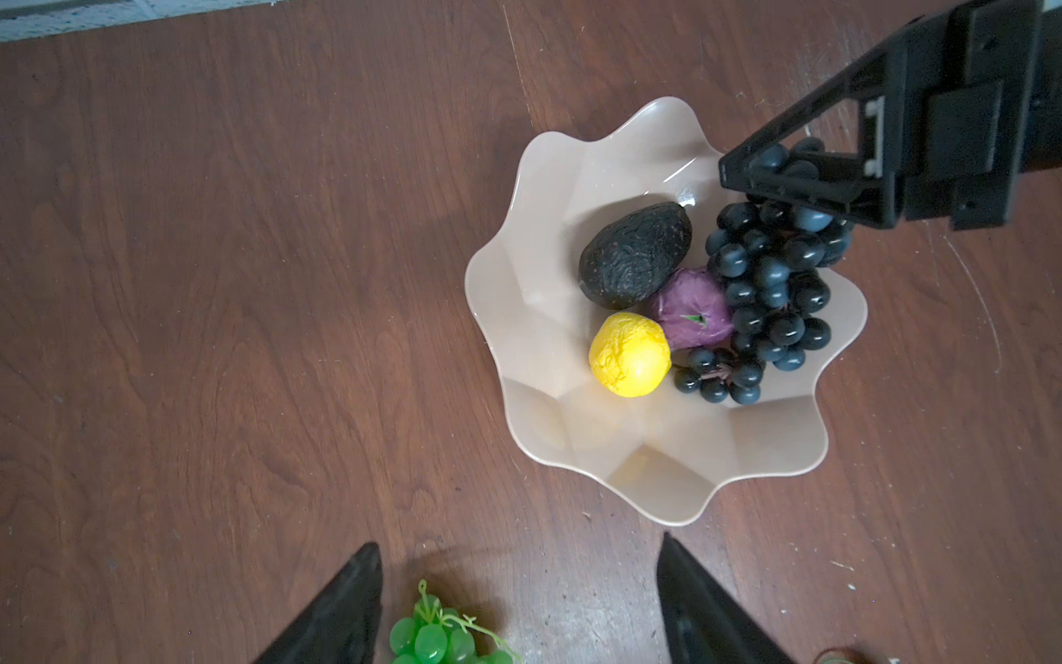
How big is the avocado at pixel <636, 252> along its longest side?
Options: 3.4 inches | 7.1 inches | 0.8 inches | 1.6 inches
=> 3.4 inches
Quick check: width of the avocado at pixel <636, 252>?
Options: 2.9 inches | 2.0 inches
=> 2.0 inches
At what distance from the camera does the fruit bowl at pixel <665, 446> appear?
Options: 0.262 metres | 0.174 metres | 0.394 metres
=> 0.262 metres
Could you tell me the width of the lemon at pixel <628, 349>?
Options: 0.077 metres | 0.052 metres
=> 0.052 metres
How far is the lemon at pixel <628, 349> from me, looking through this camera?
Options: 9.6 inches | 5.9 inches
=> 9.6 inches
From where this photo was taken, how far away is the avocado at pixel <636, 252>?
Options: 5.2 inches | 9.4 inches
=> 9.4 inches
